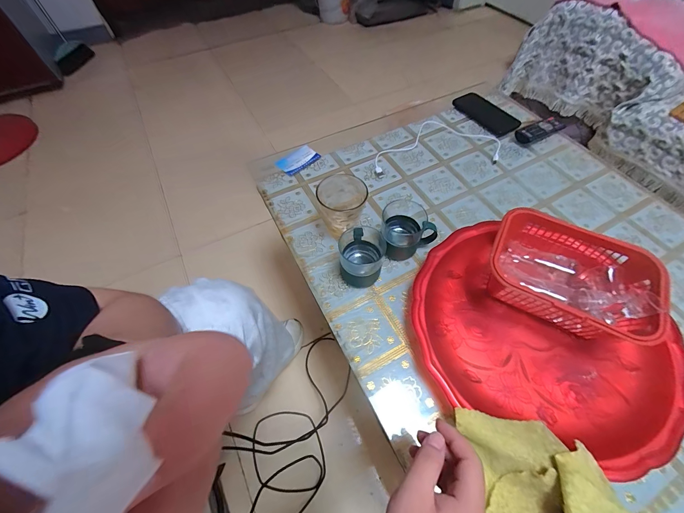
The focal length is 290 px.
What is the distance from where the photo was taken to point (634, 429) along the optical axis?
358 mm

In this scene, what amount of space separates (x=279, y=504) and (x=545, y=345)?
66.8 cm

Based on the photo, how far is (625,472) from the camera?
0.327 m

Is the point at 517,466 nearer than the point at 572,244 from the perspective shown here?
Yes

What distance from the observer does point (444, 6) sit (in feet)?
7.058

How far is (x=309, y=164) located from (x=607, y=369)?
62.7 centimetres

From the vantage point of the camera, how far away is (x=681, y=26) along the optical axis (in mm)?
775

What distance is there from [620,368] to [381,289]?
0.351 meters

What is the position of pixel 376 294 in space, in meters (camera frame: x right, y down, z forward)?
(0.058, 0.064, 0.487)

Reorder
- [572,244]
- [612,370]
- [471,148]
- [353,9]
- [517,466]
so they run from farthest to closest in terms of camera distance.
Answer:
1. [353,9]
2. [471,148]
3. [572,244]
4. [612,370]
5. [517,466]

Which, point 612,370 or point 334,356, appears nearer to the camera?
point 612,370

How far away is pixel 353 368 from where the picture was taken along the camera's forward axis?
0.429 metres

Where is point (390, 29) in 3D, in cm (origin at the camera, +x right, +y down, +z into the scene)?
(33.7, -158.4, 203.7)

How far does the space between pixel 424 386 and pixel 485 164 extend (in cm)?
49.5

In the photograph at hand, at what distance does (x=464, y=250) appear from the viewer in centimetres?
49.9

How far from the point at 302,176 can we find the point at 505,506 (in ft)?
2.032

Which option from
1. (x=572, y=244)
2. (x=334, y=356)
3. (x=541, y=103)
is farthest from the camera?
(x=541, y=103)

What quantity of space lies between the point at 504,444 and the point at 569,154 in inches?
25.55

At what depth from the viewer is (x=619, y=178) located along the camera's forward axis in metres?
0.627

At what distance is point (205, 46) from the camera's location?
2227 millimetres

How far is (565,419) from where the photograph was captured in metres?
0.381

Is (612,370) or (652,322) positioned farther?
(612,370)

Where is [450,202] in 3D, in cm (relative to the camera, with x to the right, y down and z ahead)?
(22.0, -11.0, 59.5)
